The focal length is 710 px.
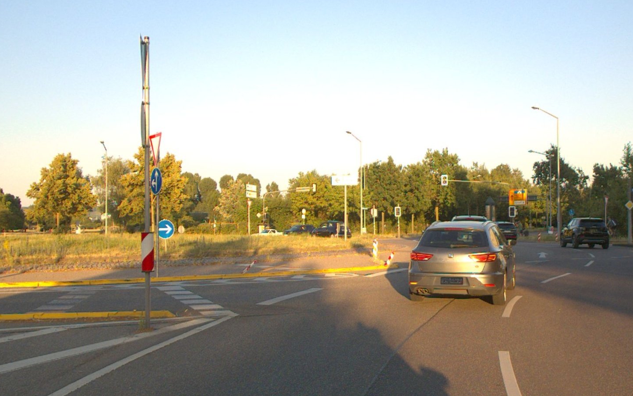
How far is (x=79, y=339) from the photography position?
339 inches

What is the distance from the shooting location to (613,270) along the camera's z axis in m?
19.3

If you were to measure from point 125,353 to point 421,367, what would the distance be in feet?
10.5

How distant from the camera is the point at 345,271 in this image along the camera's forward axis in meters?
18.5

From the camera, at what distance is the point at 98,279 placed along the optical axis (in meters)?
15.4

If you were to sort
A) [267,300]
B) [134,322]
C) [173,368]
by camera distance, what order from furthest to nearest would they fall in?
[267,300] → [134,322] → [173,368]

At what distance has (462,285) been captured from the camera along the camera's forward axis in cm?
1135

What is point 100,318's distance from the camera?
10.3 m

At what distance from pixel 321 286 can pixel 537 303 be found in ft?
15.3

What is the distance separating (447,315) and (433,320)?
54cm

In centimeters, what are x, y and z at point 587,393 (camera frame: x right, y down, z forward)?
(245, 168, 622)

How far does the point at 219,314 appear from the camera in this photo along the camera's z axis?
35.4 feet

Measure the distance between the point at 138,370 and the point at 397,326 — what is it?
13.3 ft

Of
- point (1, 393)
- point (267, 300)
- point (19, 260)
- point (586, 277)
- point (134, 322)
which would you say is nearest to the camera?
point (1, 393)

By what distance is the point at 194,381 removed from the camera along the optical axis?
6523 mm

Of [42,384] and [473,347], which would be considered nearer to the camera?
[42,384]

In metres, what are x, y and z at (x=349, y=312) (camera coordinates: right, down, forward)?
(0.53, 1.75, 11.31)

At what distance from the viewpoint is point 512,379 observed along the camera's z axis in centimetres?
662

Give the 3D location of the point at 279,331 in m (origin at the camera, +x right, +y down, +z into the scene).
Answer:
(-0.49, 1.69, 9.43)

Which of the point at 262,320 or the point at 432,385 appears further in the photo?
the point at 262,320

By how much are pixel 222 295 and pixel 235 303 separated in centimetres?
121

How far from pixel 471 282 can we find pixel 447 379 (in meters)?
4.89

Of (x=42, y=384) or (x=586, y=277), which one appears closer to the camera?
(x=42, y=384)
